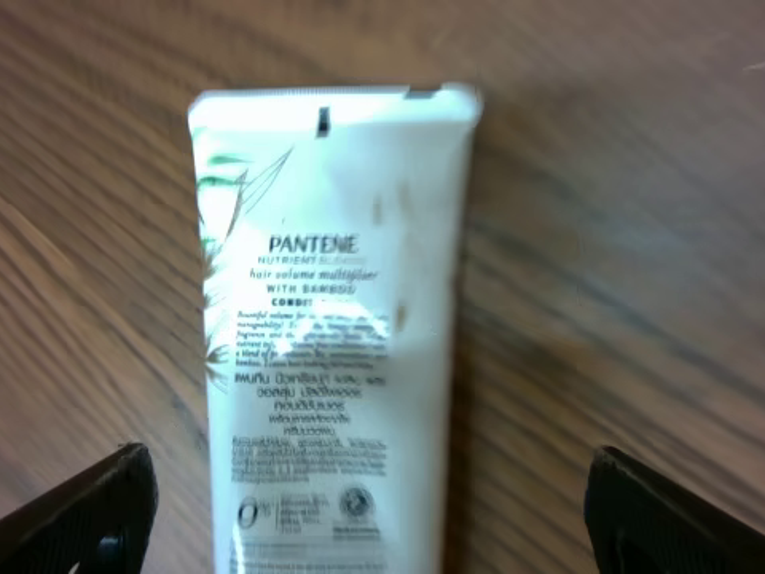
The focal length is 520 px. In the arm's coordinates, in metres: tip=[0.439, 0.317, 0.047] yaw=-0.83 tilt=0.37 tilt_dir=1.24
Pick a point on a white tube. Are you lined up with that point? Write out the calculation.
White tube: at (297, 431)
Going straight down, the gripper lands at: (383, 436)
Gap right in the picture: about -0.018 m
Gap up in the picture: about 0.001 m
Picture right, in the arm's axes = (cos(yaw), sin(yaw)) = (cos(-0.83), sin(-0.83)) = (0.675, -0.738)
Picture up, in the arm's axes = (-sin(yaw), cos(yaw)) = (0.738, 0.675)
Move = gap right * picture right + gap up * picture up = -0.018 * (0.675, -0.738) + 0.001 * (0.738, 0.675) = (-0.011, 0.014) m
New position = tip + move = (0.439, 0.317) + (-0.011, 0.014) = (0.428, 0.331) m
Length of the move = sqrt((-0.011)^2 + 0.014^2) = 0.018 m
Lined up (within 0.02 m)? 0.018 < 0.02, so yes
